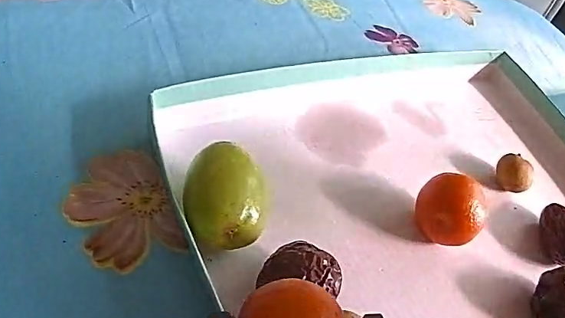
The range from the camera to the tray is 28.2 centimetres.
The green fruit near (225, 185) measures 3.7 centimetres across.
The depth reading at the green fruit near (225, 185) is 19.9 centimetres.
